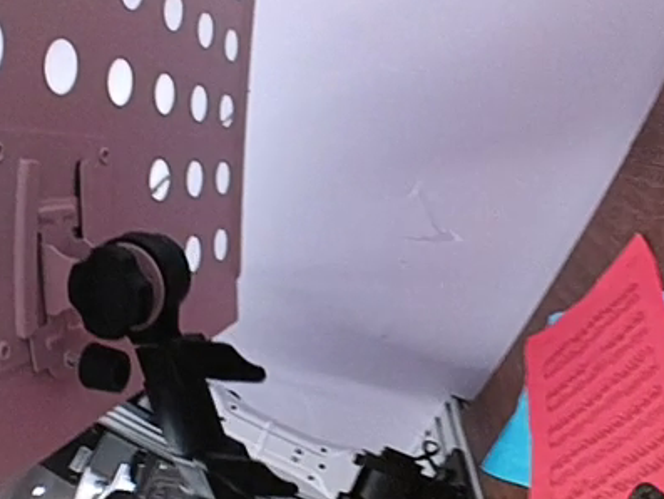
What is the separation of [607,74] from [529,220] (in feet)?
0.757

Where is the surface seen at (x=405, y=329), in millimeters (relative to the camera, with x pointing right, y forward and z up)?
(104, 798, -113)

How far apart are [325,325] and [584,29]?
0.548m

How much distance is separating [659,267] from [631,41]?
0.360 meters

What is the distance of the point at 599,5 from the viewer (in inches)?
25.89

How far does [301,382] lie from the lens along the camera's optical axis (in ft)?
2.729

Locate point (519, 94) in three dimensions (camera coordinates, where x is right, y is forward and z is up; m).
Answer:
(0.245, 0.698, 0.203)

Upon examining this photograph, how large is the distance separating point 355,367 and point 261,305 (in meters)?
0.164

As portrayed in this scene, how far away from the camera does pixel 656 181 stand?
0.561 m

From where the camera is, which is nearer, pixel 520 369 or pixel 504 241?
pixel 520 369

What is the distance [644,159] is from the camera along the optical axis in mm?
603

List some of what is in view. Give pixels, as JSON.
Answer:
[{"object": "pole joint", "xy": [148, 313]}]

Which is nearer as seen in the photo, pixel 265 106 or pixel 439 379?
pixel 265 106

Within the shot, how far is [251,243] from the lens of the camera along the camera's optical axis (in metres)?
0.775

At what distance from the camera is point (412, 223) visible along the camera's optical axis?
2.476 ft

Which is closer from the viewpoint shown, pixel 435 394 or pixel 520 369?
pixel 520 369

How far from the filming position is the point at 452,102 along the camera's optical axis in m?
0.707

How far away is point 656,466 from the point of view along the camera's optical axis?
0.373m
